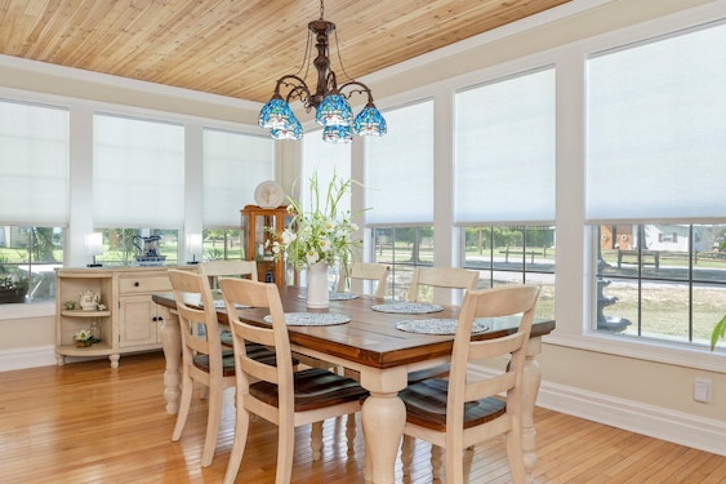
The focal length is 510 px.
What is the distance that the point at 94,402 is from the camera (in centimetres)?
365

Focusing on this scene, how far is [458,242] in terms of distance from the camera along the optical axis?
4.45 m

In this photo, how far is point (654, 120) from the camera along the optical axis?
3.25 m

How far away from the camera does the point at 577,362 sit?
3.56 metres

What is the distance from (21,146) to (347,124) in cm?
363

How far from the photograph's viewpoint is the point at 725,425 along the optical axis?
113 inches

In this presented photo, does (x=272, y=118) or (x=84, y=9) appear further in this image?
(x=84, y=9)

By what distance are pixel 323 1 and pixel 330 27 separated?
0.86 m

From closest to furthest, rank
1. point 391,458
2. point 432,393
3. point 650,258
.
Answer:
point 391,458 < point 432,393 < point 650,258

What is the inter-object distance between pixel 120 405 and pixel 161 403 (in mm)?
278

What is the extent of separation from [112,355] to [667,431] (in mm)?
4451

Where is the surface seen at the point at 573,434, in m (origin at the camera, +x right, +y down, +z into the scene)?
(1.30, 1.19, 3.14)

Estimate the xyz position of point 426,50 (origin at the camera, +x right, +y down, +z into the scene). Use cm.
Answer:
(55, -167, 454)

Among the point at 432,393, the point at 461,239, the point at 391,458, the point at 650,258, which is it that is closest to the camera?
the point at 391,458

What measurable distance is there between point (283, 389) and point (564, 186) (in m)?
2.55

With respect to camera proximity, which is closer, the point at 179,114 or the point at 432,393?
the point at 432,393

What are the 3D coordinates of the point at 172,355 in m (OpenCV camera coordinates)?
(-1.28, 0.76, 3.37)

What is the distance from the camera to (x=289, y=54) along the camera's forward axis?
4558 mm

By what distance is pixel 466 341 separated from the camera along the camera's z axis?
1883 mm

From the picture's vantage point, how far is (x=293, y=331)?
2.20 metres

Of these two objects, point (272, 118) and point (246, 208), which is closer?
point (272, 118)

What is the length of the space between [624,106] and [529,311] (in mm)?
2014

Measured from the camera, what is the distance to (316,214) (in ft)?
8.89
